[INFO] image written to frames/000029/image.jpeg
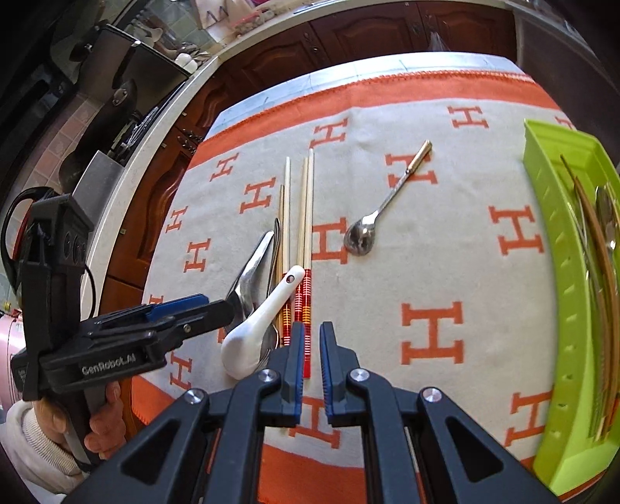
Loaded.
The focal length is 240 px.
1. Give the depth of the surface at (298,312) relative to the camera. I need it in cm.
19.1 cm
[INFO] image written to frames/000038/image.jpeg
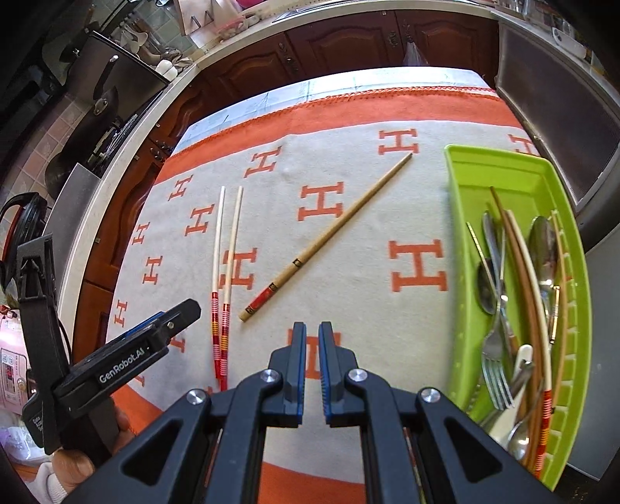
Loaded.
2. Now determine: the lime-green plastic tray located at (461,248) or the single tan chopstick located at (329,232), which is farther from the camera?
the single tan chopstick
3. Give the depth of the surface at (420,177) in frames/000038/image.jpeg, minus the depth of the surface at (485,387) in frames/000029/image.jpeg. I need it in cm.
9.0 cm
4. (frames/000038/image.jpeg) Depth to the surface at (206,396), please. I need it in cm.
6.7 cm
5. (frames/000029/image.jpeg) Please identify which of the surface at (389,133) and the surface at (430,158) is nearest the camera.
the surface at (430,158)
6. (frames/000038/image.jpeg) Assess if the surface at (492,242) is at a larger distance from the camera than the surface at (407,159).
no
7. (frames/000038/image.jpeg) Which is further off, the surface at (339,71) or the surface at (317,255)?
the surface at (339,71)
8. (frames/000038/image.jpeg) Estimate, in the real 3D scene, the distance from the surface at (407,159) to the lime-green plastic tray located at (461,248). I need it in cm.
12.7 cm
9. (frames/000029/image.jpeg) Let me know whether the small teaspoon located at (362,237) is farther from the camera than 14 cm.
yes
